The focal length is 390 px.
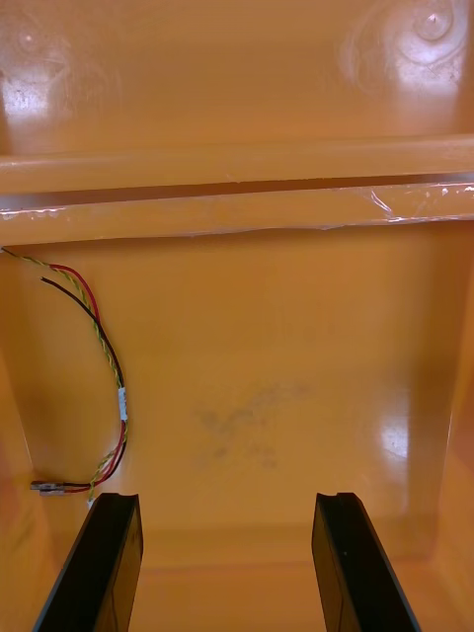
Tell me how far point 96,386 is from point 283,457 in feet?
0.46

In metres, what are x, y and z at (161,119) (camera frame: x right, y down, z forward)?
(-0.036, -0.105, 0.208)

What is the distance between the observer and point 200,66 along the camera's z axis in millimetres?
200

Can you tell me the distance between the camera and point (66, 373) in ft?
0.84

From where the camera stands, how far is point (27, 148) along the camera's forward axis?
0.21 m

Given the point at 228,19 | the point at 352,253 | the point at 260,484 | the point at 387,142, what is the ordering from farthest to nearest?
the point at 260,484, the point at 352,253, the point at 228,19, the point at 387,142

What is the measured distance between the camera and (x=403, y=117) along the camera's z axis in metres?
0.21

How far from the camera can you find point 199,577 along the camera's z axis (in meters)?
0.30

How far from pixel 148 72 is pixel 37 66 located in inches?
2.27

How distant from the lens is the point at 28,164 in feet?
0.51

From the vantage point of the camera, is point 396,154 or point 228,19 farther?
point 228,19

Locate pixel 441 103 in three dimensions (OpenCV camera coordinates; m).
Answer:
(0.114, -0.114, 0.207)

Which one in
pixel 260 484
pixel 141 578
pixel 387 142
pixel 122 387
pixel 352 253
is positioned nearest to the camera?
pixel 387 142

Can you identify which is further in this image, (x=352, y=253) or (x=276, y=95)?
(x=352, y=253)

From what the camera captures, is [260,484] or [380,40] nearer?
[380,40]

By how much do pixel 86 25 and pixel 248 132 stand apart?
96 millimetres

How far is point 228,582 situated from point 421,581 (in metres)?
0.15

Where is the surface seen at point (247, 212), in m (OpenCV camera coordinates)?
(0.008, -0.043, 0.162)

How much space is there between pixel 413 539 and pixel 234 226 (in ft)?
0.96

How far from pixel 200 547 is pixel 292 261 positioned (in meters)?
0.23

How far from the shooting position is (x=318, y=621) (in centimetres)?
26.9

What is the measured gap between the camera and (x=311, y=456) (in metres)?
0.28

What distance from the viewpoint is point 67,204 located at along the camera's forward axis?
0.529 ft
